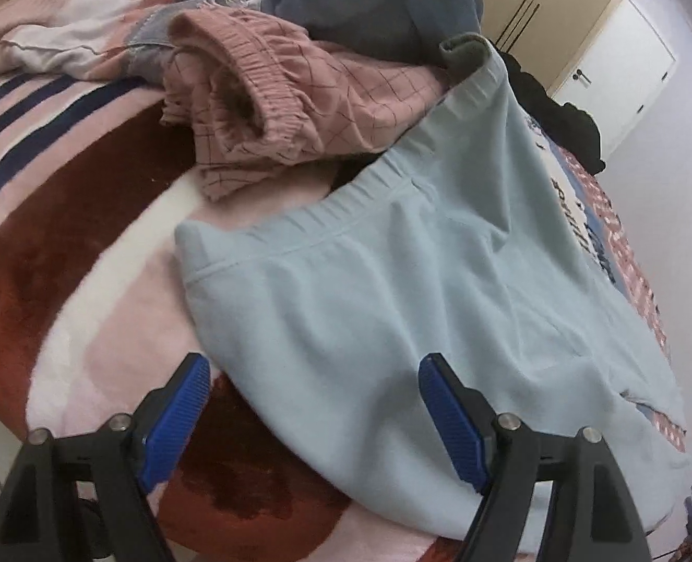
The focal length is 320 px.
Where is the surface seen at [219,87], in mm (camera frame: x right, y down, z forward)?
(-64, -101, 135)

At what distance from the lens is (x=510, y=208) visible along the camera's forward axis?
0.239 meters

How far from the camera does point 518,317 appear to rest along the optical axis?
0.203 metres

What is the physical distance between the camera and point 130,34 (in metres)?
0.164

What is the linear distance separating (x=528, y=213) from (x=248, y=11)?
265 mm

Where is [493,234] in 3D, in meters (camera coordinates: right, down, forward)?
(0.110, -0.033, 0.219)

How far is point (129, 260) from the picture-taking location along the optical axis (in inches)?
4.90

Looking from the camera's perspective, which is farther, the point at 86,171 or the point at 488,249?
the point at 488,249

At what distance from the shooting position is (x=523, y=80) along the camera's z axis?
862mm

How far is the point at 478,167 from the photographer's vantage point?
21.4 centimetres

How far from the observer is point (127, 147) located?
0.153 meters

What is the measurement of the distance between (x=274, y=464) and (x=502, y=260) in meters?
0.206

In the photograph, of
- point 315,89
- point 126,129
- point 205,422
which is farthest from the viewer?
point 126,129

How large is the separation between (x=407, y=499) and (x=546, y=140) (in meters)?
0.977

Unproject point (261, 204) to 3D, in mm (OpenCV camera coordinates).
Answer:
(-47, -43, 171)

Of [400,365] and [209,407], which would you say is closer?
[209,407]

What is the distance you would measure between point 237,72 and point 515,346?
0.220m

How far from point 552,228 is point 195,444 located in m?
0.304

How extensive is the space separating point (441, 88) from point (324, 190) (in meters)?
0.118

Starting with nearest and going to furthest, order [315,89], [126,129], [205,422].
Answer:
[205,422]
[315,89]
[126,129]

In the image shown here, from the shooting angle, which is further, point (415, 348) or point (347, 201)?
point (347, 201)

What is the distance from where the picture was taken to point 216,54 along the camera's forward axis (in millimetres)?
122

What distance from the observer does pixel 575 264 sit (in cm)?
24.8
